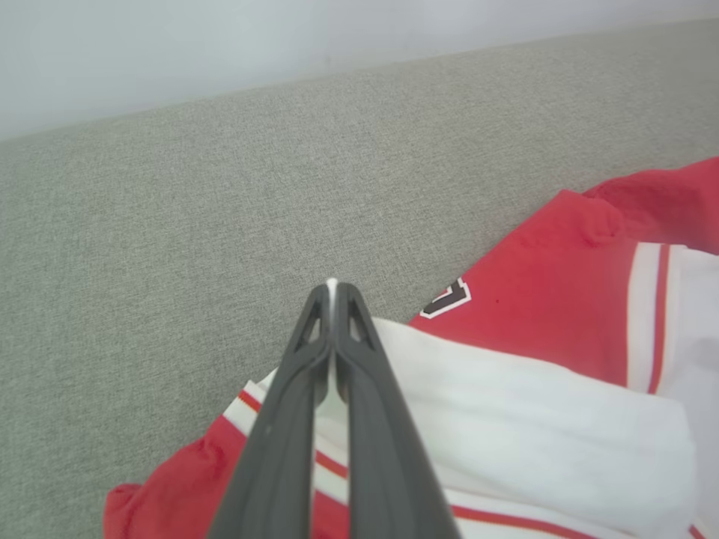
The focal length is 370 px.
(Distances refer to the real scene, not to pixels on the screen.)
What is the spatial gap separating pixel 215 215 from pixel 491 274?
6.33 inches

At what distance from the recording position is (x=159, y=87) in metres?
0.400

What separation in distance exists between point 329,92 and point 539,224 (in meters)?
0.195

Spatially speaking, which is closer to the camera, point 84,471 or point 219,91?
point 84,471

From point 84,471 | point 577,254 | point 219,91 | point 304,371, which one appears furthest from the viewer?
point 219,91

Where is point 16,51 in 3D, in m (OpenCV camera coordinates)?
(-0.332, -0.214, 0.318)

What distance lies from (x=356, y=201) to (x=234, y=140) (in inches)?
4.16

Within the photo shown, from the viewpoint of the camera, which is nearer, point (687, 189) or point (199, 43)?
point (687, 189)

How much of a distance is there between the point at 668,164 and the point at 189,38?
0.445 metres

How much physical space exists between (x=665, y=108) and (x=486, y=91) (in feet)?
0.476

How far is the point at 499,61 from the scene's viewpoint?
1.133 feet

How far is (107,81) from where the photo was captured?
37.4cm

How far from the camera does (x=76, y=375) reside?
6.35 inches

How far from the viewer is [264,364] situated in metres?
0.170

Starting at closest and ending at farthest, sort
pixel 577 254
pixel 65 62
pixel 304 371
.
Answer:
pixel 304 371 < pixel 577 254 < pixel 65 62

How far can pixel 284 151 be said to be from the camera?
0.252m

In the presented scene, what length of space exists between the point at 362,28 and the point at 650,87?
0.300 m

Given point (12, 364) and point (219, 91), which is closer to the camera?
point (12, 364)

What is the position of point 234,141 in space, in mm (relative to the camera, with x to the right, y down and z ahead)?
(-90, -92, 258)

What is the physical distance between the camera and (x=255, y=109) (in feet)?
0.924

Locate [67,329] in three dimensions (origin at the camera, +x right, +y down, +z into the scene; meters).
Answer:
(-0.151, 0.031, 0.173)

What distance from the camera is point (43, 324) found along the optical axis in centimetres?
17.4

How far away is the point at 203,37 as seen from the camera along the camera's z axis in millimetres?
381
